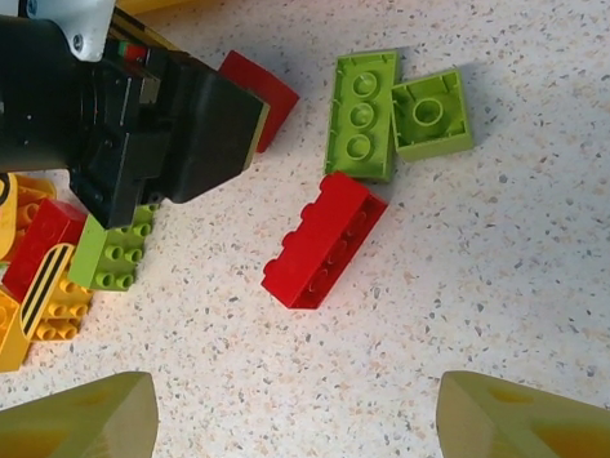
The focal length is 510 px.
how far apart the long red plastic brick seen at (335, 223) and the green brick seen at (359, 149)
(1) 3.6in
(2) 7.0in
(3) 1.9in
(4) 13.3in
3

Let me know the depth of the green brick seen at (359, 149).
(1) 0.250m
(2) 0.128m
1

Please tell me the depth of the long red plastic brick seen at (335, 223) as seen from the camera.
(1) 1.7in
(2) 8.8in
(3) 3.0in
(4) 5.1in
2

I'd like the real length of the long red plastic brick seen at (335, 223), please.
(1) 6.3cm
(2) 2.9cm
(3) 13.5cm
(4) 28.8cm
1

